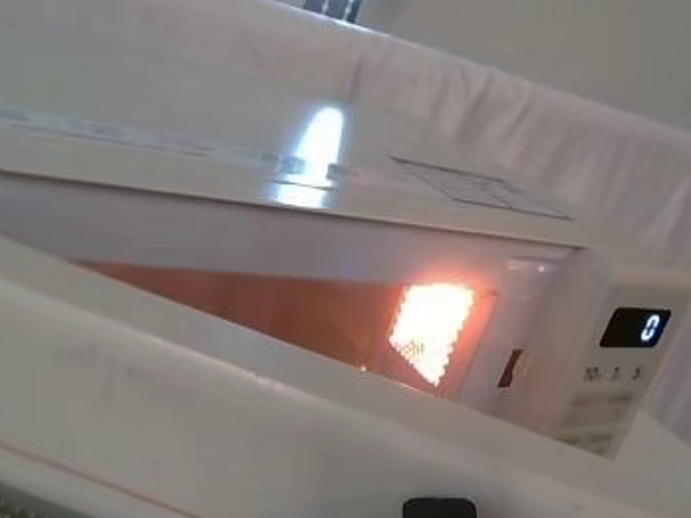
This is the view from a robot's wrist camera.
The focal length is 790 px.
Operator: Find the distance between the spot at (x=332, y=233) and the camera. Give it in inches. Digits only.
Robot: 12.1
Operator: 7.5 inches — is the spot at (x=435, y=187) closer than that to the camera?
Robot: Nope
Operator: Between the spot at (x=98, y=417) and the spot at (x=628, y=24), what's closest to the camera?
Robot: spot at (x=98, y=417)
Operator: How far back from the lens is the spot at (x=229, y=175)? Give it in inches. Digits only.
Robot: 12.0
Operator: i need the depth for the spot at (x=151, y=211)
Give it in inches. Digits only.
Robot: 10.4
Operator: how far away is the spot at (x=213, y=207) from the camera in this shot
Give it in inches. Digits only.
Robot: 10.8
